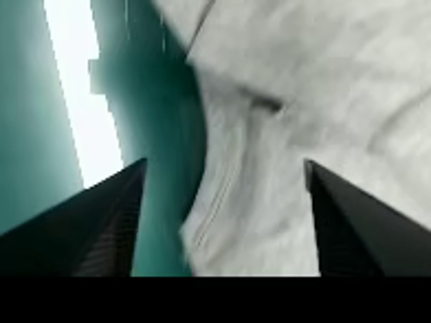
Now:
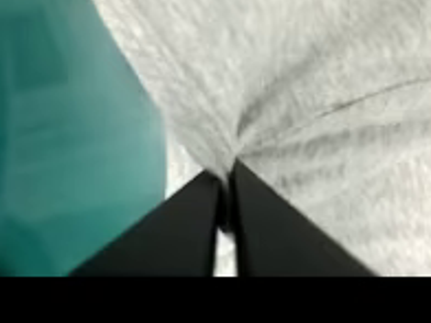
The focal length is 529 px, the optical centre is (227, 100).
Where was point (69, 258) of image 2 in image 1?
[3, 211]
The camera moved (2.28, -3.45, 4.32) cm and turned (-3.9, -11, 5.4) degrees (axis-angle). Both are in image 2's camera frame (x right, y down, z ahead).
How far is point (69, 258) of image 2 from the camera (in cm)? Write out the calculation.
In image 1: (3, 211)
Lens distortion: small
Corrected for the turn = (3, 211) rotated by (3.9, 11, -5.4) degrees = (126, 183)
Shift in y = 183 − 258 = -75 px
Pixels from centre = 183 − 100 = 83 px
Depth = (focal length × move down − pixels from centre × move ahead) ÷ shift = (529 × (-3.45) − 83 × 4.32) ÷ (-75) = (-1825.05 − 358.56) ÷ (-75) = -2183.61 ÷ (-75) = 29.1 cm
